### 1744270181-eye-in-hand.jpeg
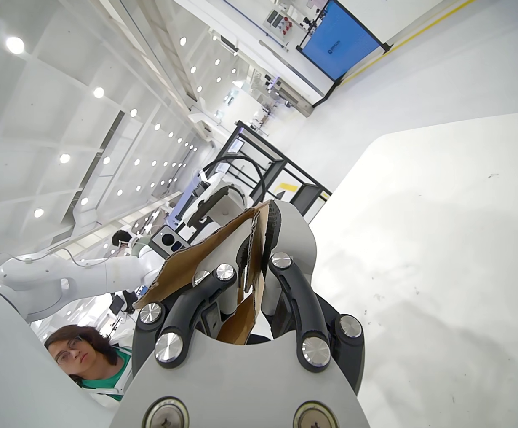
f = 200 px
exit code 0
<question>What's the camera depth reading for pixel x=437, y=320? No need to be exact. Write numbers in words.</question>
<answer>twenty-seven centimetres</answer>
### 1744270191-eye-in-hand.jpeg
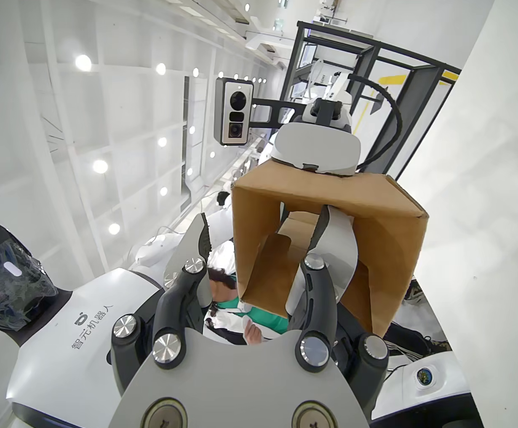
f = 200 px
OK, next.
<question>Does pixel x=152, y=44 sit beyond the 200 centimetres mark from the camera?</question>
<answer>yes</answer>
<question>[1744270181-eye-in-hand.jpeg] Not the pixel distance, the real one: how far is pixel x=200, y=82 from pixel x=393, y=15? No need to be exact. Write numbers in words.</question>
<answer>four hundred sixty-eight centimetres</answer>
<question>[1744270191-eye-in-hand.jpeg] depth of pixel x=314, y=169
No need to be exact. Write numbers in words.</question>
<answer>fourteen centimetres</answer>
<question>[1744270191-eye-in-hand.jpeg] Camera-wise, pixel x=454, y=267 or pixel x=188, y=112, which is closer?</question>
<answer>pixel x=454, y=267</answer>
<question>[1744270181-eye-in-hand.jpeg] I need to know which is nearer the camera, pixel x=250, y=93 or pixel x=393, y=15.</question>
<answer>pixel x=393, y=15</answer>
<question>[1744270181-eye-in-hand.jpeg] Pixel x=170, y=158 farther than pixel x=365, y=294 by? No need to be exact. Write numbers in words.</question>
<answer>five hundred forty-eight centimetres</answer>
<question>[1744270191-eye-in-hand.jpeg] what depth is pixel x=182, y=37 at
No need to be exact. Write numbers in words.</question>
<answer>three hundred sixty-four centimetres</answer>
